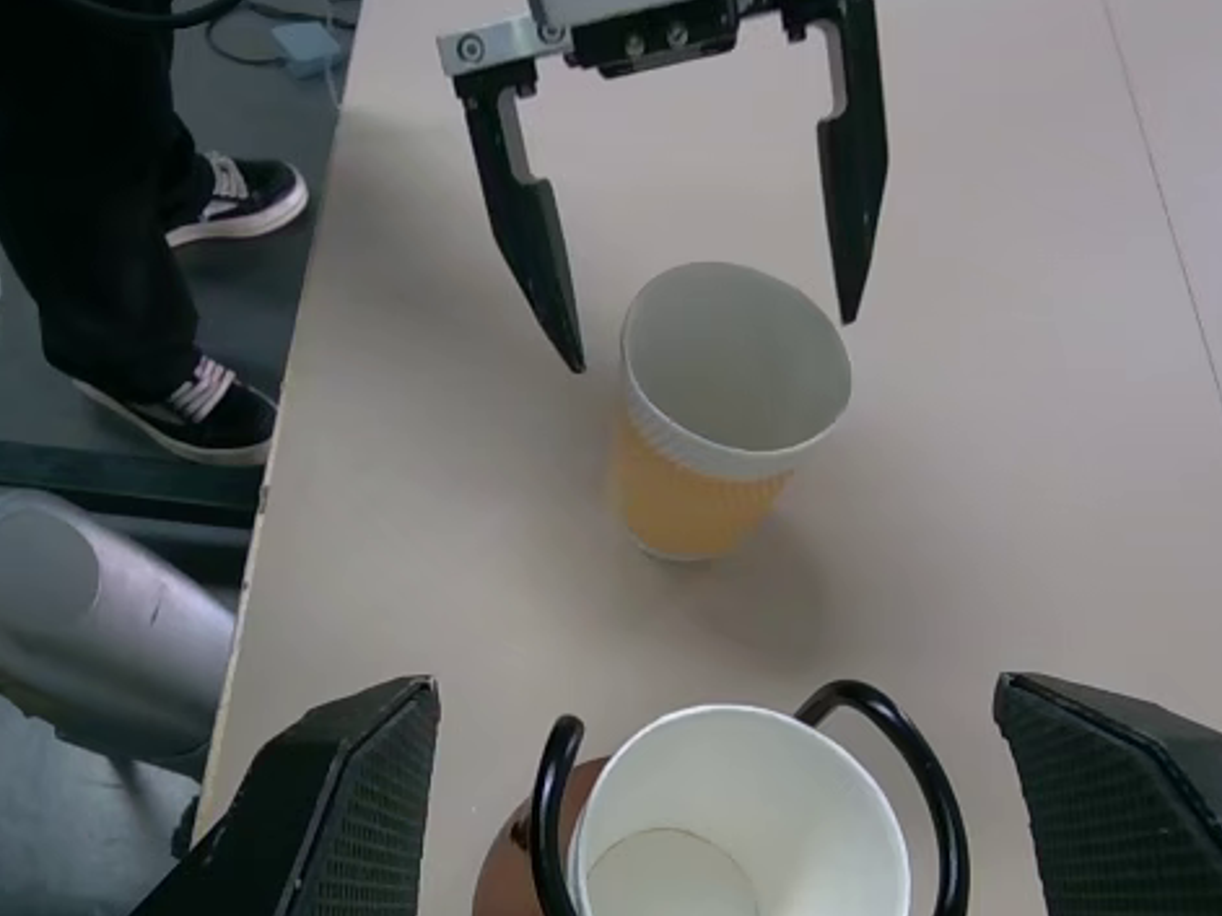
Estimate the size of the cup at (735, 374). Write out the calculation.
Actual size ≈ 9.3 cm
Edge pixels: (719, 552), (745, 268)
Apparent size = √((745 − 719)² + (552 − 268)²) = 285 px
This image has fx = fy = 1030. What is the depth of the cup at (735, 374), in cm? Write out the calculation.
Depth = focal length × actual size / apparent size = 1030 × 9.3 / 285 = 33.6 cm
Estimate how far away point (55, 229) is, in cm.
93.3
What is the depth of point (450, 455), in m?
0.367
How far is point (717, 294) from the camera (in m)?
0.317
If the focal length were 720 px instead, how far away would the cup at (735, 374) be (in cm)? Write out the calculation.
Depth = focal length × actual size / apparent size = 720 × 9.3 / 285 = 23.5 cm
